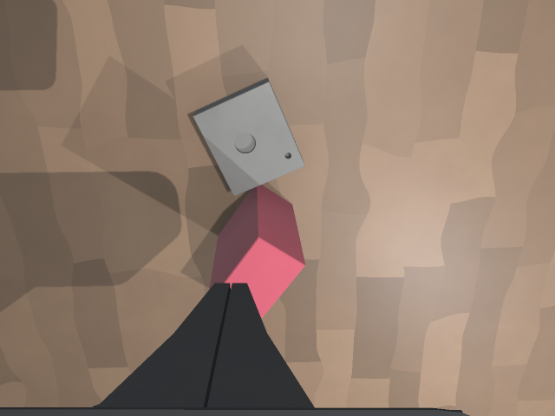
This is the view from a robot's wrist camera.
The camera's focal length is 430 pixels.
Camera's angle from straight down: 23 degrees
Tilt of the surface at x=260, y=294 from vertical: 90 degrees
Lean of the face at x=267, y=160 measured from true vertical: 90 degrees
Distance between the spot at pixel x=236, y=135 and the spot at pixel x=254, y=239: 4 inches
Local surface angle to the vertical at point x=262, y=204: 0 degrees
